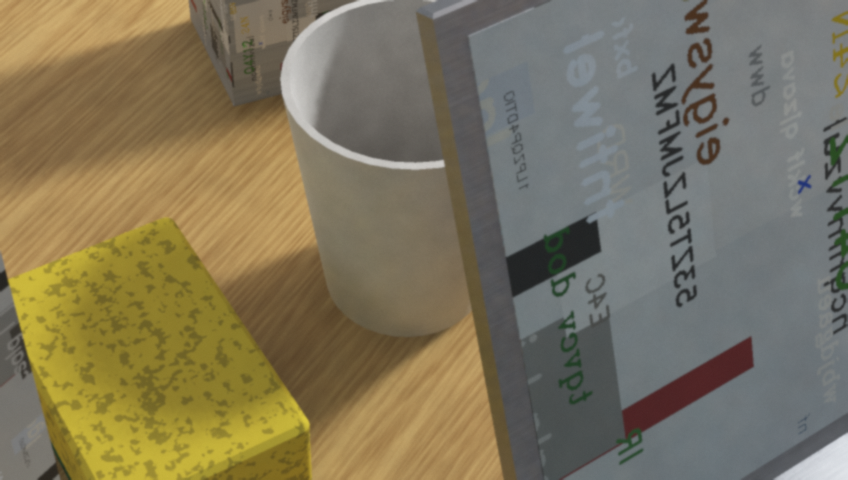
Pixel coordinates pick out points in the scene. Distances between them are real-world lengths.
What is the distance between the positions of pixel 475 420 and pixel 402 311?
4.7 cm

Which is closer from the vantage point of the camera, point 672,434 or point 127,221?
point 672,434

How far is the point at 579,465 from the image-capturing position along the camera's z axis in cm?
47.7

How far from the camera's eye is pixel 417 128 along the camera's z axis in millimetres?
594

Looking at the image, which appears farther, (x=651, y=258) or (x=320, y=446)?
(x=320, y=446)

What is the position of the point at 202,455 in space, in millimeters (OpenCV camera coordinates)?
(-70, 68, 499)

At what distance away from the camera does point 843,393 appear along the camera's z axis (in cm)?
53.7

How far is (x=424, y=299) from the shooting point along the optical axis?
566 millimetres

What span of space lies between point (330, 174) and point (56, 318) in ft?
0.350

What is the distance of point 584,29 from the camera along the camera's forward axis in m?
0.416

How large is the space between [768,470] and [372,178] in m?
0.166

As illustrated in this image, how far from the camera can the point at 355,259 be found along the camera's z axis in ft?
1.812

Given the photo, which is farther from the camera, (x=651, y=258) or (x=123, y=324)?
(x=123, y=324)

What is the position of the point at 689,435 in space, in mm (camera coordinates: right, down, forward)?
(84, 62, 500)

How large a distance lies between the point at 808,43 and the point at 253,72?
0.266 metres

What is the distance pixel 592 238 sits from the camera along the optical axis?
0.445 meters

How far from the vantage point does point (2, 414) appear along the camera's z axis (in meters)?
0.394

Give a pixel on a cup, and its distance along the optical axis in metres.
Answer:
(369, 200), 0.519 metres
